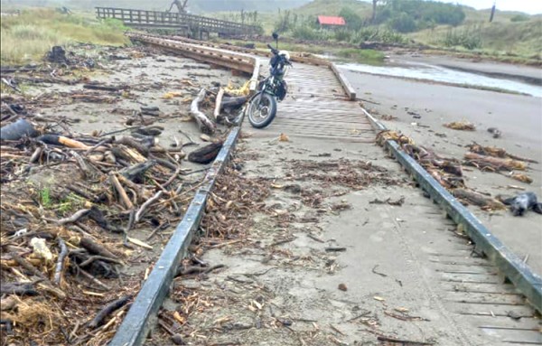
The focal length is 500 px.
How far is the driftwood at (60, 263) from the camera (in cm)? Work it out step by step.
Edge pixels: (63, 239), (58, 284)
Real span ≈ 30.9 cm
Span in the image = √((63 - 58)² + (284 - 239)²) = 45 px
Distance from the camera = focal length · real span / span in the image = 500 · 30.9 / 45 = 343.3 cm
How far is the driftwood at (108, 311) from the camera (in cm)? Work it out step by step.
Edge pixels: (88, 327), (127, 295)
Real span ≈ 32.4 cm
Span in the image = √((127 - 88)² + (327 - 295)²) = 50 px
Distance from the camera = focal length · real span / span in the image = 500 · 32.4 / 50 = 324.0 cm
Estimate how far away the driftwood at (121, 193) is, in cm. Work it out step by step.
Edge pixels: (110, 172), (131, 209)
Real span ≈ 44.5 cm
Span in the image = √((131 - 110)² + (209 - 172)²) = 43 px
Distance from the camera = focal length · real span / span in the image = 500 · 44.5 / 43 = 517.4 cm
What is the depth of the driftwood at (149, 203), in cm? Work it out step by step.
Edge pixels: (162, 190), (133, 221)
Real span ≈ 43.5 cm
Span in the image = √((162 - 133)² + (221 - 190)²) = 42 px
Distance from the camera = focal length · real span / span in the image = 500 · 43.5 / 42 = 517.9 cm
